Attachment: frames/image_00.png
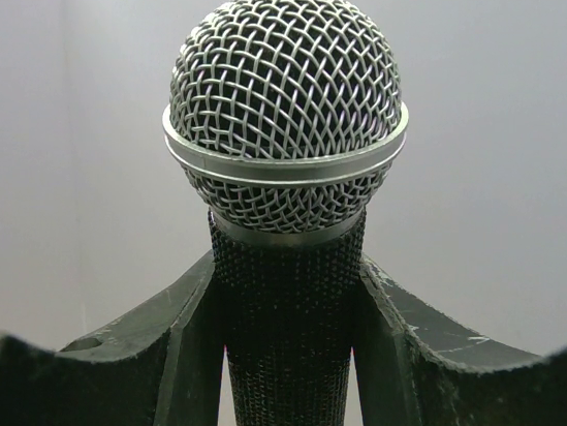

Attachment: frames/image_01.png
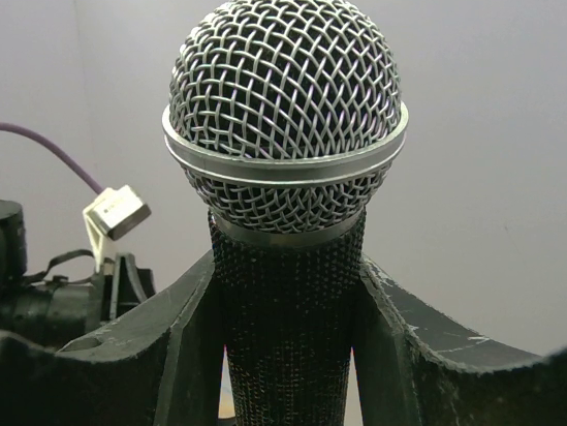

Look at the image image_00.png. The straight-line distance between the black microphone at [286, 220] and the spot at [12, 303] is 85 centimetres.
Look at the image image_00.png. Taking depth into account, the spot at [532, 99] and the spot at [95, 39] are 62 centimetres apart.
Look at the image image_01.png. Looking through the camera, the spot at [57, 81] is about 80 centimetres away.
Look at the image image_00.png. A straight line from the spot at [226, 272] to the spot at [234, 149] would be 4 centimetres long.
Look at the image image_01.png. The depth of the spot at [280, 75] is 8 centimetres.
